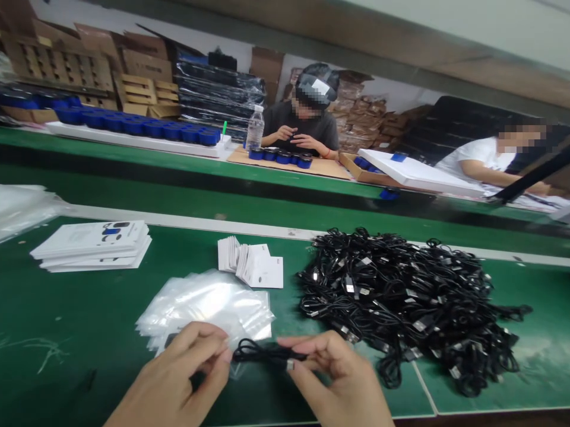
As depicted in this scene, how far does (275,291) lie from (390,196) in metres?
0.65

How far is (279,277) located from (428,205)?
2.851ft

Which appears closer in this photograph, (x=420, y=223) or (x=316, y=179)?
(x=420, y=223)

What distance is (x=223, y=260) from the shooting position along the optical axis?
29.0 centimetres

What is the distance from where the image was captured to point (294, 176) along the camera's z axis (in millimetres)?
712

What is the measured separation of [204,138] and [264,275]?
26.54 inches

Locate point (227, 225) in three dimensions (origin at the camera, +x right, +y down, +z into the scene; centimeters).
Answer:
(-12.4, 3.3, 39.6)

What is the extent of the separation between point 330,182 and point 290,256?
19.55 inches

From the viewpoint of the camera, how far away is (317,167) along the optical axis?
0.84 meters

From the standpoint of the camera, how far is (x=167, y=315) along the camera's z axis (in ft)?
0.75

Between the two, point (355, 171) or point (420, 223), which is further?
point (355, 171)

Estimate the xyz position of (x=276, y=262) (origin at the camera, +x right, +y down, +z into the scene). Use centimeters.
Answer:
(-1.5, 11.9, 33.8)

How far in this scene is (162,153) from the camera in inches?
25.95

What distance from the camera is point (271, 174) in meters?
0.68

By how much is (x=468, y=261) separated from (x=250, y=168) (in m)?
0.67

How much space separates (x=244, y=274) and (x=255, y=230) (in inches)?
6.01

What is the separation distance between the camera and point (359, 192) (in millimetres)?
731

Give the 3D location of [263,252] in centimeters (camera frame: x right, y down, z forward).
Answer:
(-4.2, 9.9, 35.8)

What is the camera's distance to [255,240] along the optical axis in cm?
37.9

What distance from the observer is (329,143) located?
986 mm

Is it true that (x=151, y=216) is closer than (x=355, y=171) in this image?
Yes
